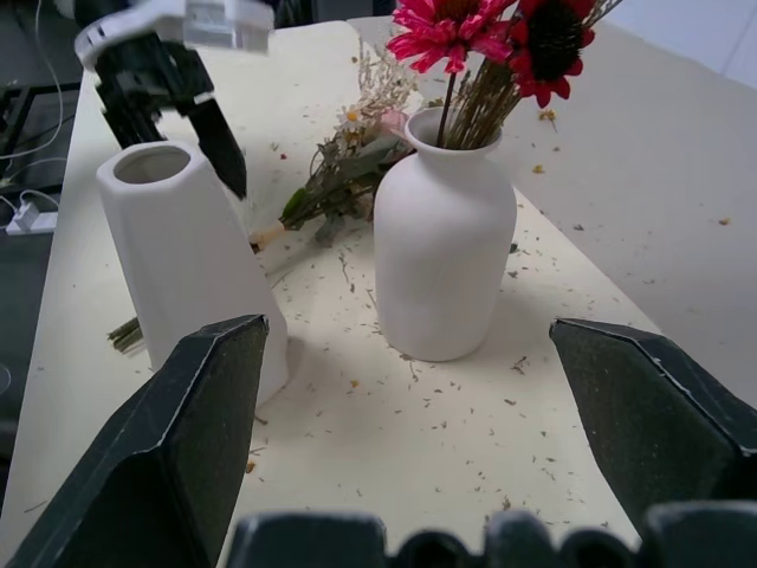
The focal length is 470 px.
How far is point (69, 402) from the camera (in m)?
0.27
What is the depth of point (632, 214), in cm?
40.4
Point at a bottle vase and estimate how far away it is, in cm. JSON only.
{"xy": [444, 243], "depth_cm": 22.7}
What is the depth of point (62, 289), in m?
0.34
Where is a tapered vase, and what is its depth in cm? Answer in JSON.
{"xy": [183, 253], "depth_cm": 19.4}
